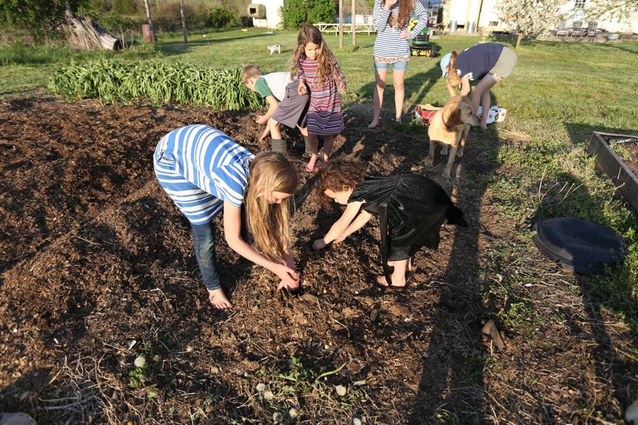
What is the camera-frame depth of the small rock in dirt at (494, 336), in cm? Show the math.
Edges: (487, 321), (502, 349)
Real size across the view ≈ 21.4 cm
Apparent size = √((502 - 487)² + (349 - 321)²) = 32 px
Focal length ≈ 360 px
Depth = focal length · real size / apparent size = 360 · 21.4 / 32 = 240.7 cm
